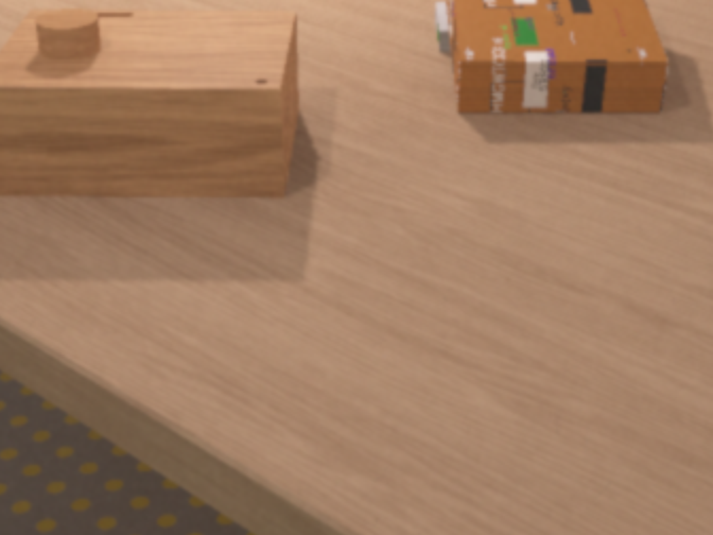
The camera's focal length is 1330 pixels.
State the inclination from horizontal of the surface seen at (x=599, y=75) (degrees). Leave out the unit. 82
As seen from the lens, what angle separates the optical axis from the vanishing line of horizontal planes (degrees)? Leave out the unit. 30
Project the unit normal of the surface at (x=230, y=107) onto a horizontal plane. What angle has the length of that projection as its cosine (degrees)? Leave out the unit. 0
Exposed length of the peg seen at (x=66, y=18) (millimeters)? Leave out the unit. 17
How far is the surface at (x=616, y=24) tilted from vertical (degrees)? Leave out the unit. 82
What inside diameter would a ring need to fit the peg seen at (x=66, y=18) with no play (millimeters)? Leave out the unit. 32
